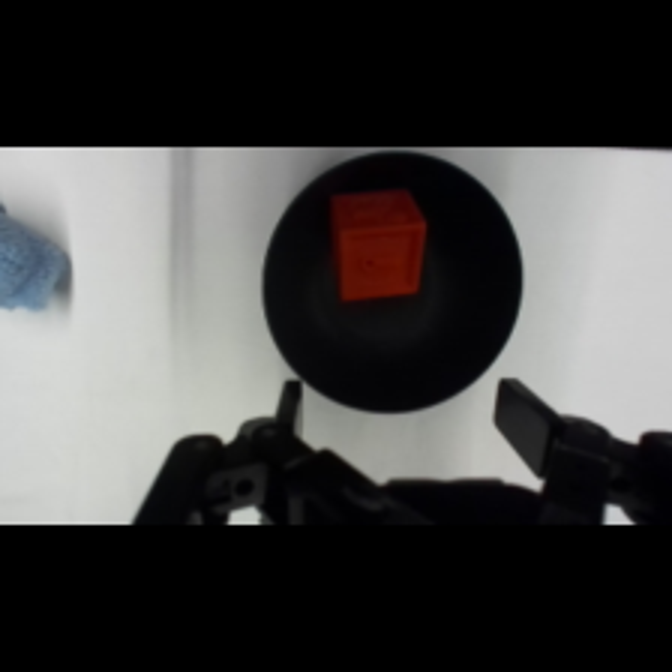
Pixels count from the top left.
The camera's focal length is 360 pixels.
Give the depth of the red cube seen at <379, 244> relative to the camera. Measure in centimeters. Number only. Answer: 22.8
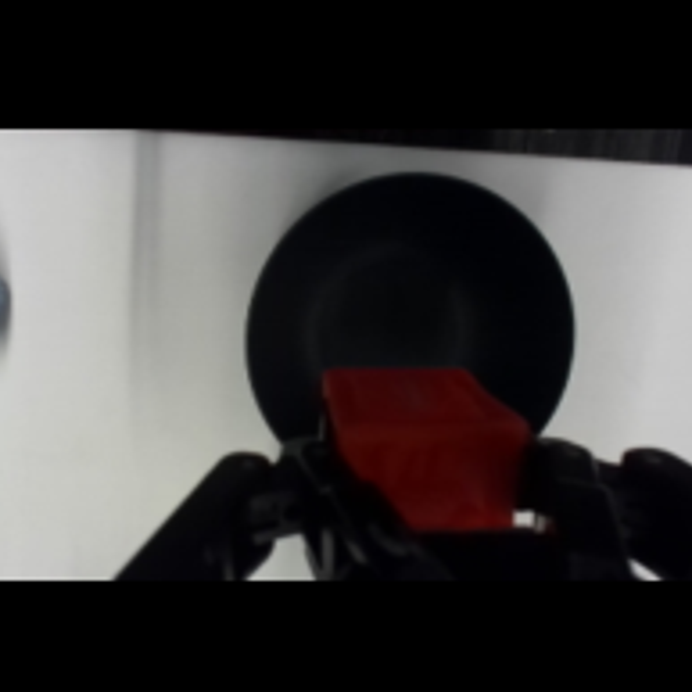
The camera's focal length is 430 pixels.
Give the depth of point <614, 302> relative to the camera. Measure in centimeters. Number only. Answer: 29.6
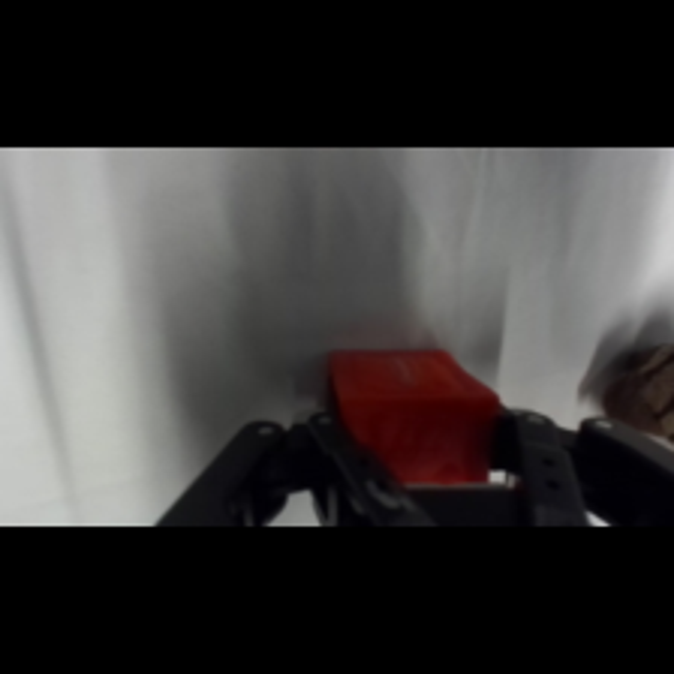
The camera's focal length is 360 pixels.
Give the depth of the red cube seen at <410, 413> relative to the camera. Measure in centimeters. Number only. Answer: 11.8
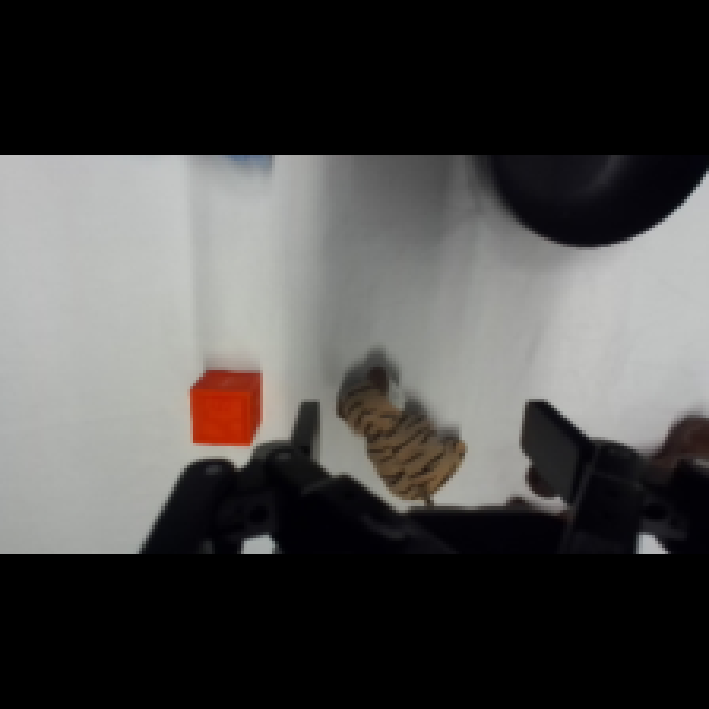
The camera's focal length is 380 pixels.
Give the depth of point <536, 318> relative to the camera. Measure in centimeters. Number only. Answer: 38.2
